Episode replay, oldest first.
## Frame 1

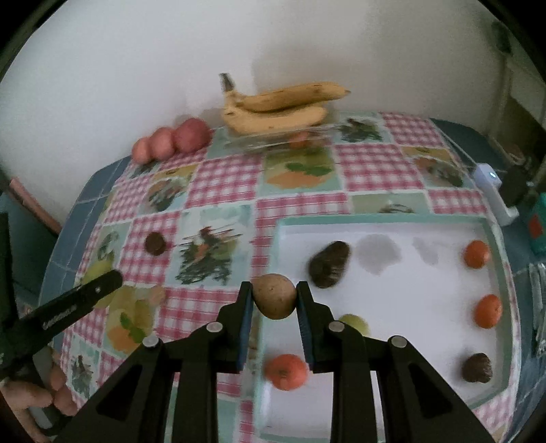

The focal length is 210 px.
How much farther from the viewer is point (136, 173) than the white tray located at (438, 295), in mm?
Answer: 262
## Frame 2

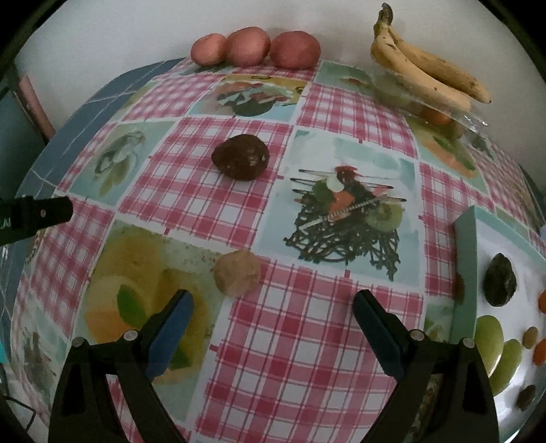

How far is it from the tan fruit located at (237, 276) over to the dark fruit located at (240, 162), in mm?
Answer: 75
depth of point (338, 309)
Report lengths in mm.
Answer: 114
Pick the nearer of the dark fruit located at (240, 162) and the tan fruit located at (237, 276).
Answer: tan fruit
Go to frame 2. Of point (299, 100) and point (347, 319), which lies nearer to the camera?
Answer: point (347, 319)
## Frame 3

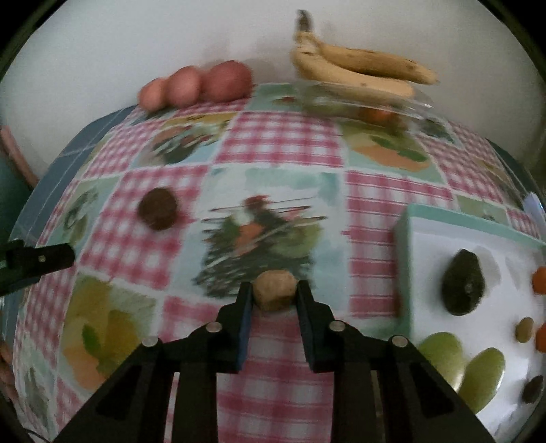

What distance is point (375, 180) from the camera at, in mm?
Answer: 167
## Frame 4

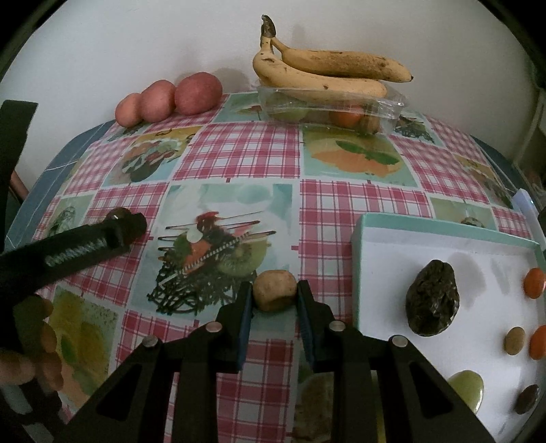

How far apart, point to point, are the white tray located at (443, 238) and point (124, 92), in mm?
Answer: 617
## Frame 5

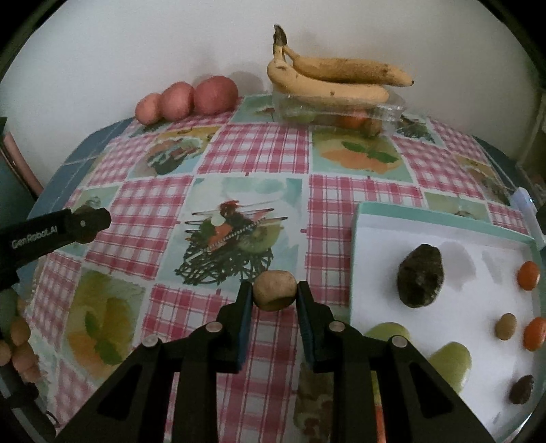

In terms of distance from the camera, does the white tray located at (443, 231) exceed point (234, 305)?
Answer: yes
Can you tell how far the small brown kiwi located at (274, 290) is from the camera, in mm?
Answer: 107
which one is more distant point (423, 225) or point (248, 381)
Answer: point (423, 225)
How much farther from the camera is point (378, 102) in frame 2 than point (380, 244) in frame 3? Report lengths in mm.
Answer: 70
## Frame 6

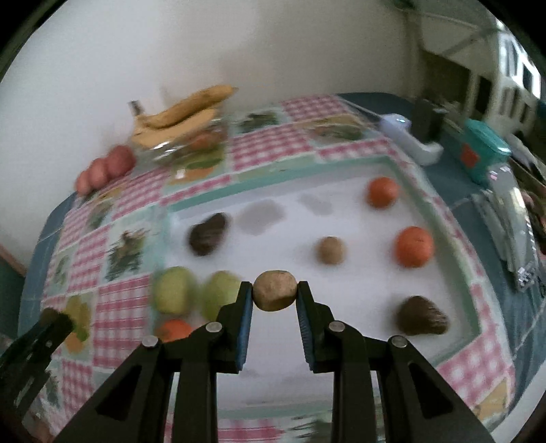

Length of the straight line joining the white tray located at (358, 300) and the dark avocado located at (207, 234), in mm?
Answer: 159
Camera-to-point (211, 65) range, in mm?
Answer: 338
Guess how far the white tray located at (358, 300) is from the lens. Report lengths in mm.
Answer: 170
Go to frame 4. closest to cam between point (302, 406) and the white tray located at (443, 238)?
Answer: point (302, 406)
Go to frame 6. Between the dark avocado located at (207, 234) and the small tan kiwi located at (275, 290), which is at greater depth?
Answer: dark avocado
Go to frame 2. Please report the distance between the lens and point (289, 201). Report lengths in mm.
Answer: 145
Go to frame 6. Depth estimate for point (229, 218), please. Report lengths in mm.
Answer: 249
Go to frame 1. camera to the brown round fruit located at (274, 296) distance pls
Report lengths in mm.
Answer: 107
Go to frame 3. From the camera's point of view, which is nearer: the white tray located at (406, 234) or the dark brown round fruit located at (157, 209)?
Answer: white tray
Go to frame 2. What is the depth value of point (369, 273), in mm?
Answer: 122
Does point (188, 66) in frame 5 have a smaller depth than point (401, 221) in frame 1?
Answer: no
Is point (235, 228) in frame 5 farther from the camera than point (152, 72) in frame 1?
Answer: no
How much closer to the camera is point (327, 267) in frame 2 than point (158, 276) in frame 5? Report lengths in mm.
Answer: 36
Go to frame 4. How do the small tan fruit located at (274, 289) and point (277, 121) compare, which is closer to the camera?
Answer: small tan fruit located at (274, 289)
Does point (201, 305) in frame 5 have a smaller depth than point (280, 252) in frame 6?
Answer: yes
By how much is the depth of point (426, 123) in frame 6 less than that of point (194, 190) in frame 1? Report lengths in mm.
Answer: 128
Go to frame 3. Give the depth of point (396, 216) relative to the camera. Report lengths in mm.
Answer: 150
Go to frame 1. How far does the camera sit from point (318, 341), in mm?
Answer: 69
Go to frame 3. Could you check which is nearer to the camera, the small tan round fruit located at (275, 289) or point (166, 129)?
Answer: small tan round fruit located at (275, 289)
